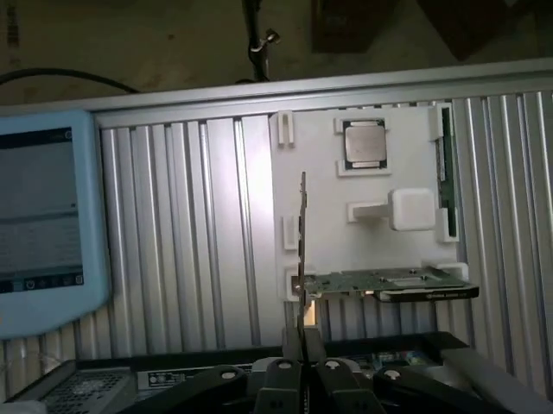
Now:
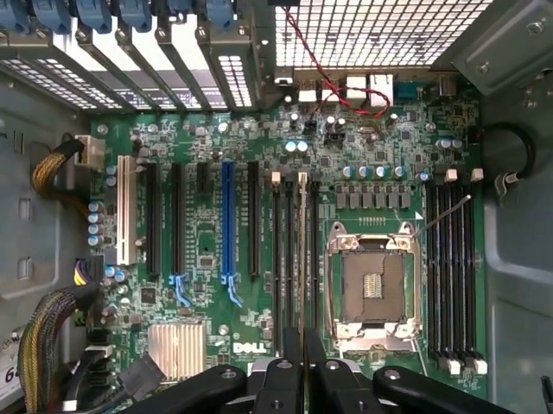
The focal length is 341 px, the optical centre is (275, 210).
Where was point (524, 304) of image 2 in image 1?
out of view
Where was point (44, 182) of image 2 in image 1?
out of view
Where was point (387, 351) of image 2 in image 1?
out of view
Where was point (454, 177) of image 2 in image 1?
out of view
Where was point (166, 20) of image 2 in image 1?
out of view
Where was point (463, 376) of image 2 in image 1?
out of view
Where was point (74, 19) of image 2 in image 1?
out of view
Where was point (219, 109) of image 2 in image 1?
hidden
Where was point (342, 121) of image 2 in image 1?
hidden
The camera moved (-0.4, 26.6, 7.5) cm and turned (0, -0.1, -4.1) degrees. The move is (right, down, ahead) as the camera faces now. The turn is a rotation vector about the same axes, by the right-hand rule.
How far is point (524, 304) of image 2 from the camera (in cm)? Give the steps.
Match in image 1: out of view, so can't triangulate
Depth ≈ 23.4 cm
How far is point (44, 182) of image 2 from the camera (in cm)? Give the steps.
Match in image 1: out of view, so can't triangulate
Depth ≈ 21.6 cm
